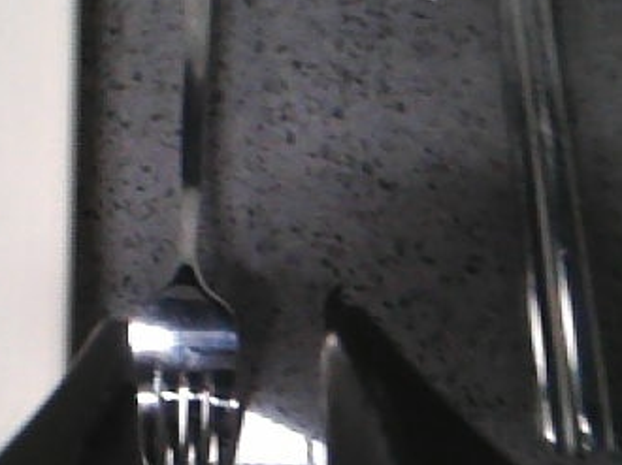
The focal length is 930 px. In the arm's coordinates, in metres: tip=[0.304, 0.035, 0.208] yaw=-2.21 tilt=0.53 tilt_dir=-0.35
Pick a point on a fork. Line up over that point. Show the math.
Fork: pixel (185, 343)
Spot straight below the gripper: (305, 328)
Gap right in the image: about -0.025 m
Gap up in the image: about -0.001 m
Image right, in the arm's axes = (cos(yaw), sin(yaw)) = (cos(-2.21), sin(-2.21)) = (-0.597, -0.803)
Image up, in the arm's axes = (-sin(yaw), cos(yaw)) = (0.803, -0.597)
Move = gap right * image right + gap up * image up = -0.025 * (-0.597, -0.803) + (-0.001) * (0.803, -0.597) = (0.014, 0.021) m
Goal = tip + move = (0.304, 0.035) + (0.014, 0.021) = (0.318, 0.056) m
Length of the move = sqrt(0.014^2 + 0.021^2) = 0.025 m
Already lined up (within 0.02 m)? 0.025 >= 0.02, so no
